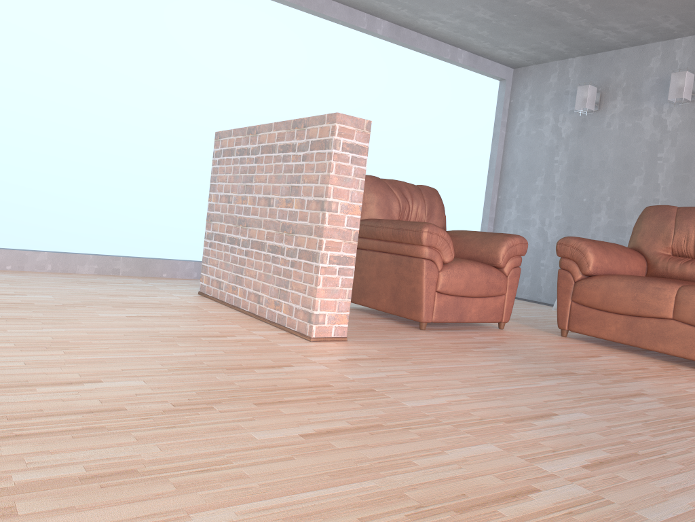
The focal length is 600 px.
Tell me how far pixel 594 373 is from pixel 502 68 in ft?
14.8

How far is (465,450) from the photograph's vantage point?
1.58m

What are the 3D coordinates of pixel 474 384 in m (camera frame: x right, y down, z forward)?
(0.49, 0.48, 2.33)

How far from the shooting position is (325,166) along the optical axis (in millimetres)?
2786

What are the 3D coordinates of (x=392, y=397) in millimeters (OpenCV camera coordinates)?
(151, 454, 2008)

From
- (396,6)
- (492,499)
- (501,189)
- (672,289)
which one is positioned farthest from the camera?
(501,189)

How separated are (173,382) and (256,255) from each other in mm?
1470

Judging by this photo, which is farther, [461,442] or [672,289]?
[672,289]

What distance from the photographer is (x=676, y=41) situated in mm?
5155

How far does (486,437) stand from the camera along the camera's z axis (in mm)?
1705

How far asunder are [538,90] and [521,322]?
3.01 metres

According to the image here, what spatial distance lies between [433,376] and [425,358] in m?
0.34

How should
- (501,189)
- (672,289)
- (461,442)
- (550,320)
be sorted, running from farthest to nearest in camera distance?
(501,189), (550,320), (672,289), (461,442)

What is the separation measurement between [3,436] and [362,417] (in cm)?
91

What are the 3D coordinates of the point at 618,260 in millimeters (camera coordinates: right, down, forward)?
(1771, -2, 3931)

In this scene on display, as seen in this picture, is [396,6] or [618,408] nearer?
[618,408]

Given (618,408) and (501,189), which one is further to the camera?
(501,189)

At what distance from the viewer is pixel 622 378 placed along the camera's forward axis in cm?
278

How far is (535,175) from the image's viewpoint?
625 centimetres

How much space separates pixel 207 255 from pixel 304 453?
260 cm

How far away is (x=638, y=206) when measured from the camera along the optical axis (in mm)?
5335

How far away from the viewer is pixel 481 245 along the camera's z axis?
395 cm

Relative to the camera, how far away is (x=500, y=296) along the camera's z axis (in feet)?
12.7
